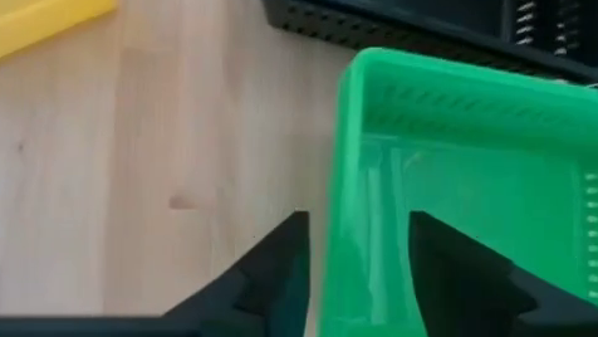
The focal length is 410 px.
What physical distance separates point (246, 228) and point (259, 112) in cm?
9.7

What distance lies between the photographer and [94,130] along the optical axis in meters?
0.323

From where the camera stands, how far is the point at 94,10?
32.1cm

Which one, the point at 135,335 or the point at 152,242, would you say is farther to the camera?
the point at 152,242

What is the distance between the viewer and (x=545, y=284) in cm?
6.5

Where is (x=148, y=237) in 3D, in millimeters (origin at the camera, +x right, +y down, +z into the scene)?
(-116, 53, 319)

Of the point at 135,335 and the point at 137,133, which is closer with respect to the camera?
the point at 135,335

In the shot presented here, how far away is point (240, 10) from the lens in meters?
0.357

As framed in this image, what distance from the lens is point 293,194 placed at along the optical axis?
1.125ft

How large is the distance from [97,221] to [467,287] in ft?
1.005

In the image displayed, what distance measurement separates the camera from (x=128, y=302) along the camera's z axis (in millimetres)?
311

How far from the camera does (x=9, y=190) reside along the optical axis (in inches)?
12.12

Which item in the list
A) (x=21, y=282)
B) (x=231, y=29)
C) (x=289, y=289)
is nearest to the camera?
(x=289, y=289)

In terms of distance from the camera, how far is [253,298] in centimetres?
6.2

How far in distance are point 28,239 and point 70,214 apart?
3.3cm

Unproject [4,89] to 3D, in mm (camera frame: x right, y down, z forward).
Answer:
(-226, -60, 317)

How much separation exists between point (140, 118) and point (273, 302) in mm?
302

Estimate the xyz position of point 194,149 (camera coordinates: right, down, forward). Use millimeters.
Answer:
(-85, -16, 334)

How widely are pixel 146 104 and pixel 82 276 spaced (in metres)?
0.138

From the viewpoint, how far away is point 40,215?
0.309 metres

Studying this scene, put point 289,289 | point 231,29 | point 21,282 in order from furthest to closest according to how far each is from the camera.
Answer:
point 231,29
point 21,282
point 289,289

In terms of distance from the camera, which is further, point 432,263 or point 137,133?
point 137,133

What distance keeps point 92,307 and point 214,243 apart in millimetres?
98
